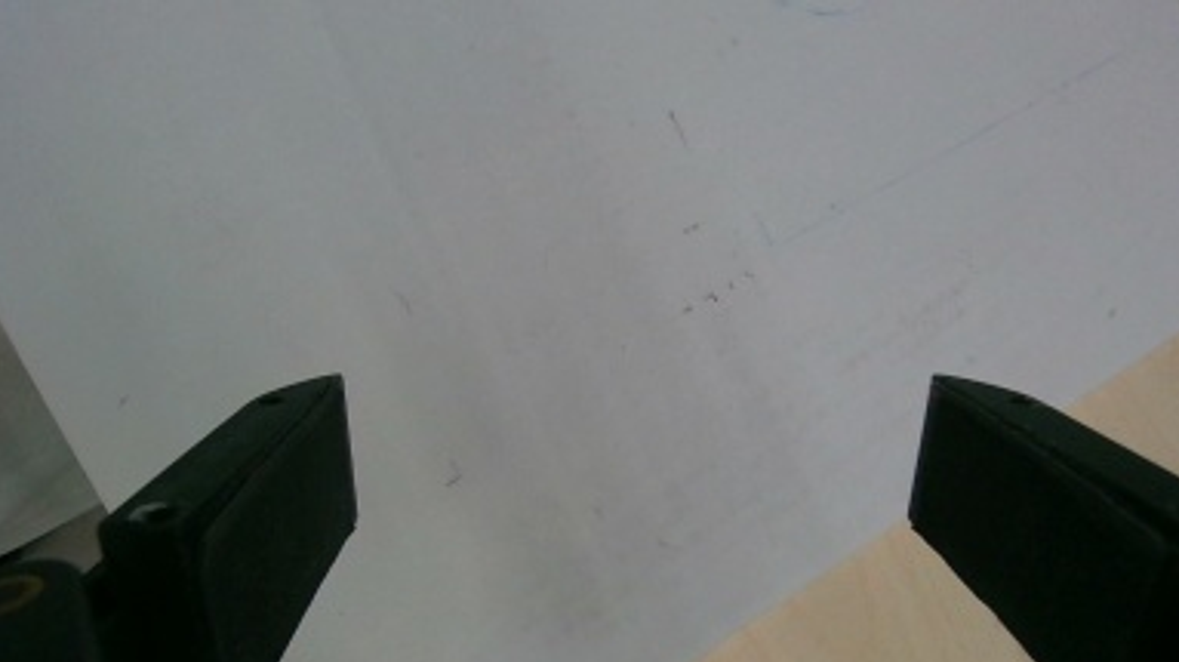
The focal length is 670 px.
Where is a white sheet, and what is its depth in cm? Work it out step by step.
Position in the image: (638, 226)
Opposite edges: (29, 367), (1118, 367)
Apparent span = 1118 − 29 = 1089 px
True span ≈ 42.6 cm
Depth = focal length × true span ÷ apparent span = 670 × 42.6 ÷ 1089 = 26.2 cm
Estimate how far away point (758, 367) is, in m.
0.261
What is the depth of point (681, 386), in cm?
25.4
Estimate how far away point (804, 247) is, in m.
0.268
